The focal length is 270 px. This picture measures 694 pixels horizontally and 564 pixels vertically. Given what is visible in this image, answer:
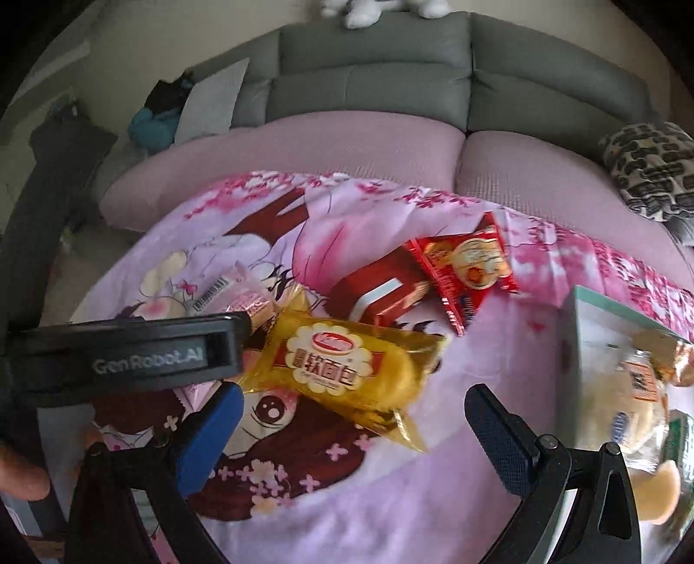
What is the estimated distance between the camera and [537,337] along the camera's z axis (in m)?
0.16

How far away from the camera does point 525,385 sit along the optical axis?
0.14 m

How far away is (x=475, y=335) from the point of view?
171 mm

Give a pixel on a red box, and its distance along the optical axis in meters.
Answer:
(382, 290), 0.176 meters

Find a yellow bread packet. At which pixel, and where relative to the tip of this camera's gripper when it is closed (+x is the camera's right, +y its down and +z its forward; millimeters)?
[347, 369], offset (-3, -8, -10)

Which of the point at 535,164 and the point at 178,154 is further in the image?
the point at 178,154

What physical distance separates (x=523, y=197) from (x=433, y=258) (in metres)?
0.27

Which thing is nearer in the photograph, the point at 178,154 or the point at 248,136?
the point at 248,136

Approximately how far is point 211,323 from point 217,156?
691mm

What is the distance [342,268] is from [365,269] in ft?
0.12

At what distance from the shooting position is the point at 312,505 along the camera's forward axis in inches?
4.50

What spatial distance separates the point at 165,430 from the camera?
141 mm

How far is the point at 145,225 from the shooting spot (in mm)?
707

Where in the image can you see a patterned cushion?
(651,169)

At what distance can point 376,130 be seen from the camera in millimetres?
532

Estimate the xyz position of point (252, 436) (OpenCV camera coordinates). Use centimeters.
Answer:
(-6.1, 7.9, 14.1)

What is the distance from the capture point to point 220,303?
6.52 inches

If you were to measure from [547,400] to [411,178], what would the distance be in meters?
0.36

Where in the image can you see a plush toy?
(377, 11)

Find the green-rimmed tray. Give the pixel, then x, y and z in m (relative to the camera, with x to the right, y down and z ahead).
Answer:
(577,329), at (0.151, 0.016, 0.131)

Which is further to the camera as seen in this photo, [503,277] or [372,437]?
[503,277]

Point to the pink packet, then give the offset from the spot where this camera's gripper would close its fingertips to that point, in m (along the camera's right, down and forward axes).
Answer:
[243,295], offset (-0.075, -0.043, 0.043)

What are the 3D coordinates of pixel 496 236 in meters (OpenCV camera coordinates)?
(0.100, -0.048, 0.161)
